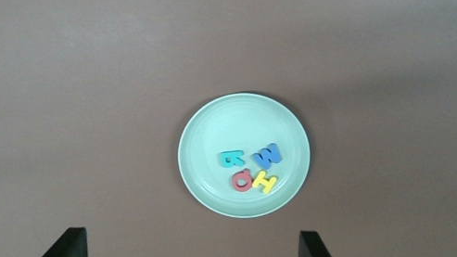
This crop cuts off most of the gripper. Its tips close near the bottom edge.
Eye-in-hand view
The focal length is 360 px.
Q: How close are the fingertips to the mint green plate at column 243, row 154, distance-wise? In centimeters, please. Leave out the unit.
A: 40.8
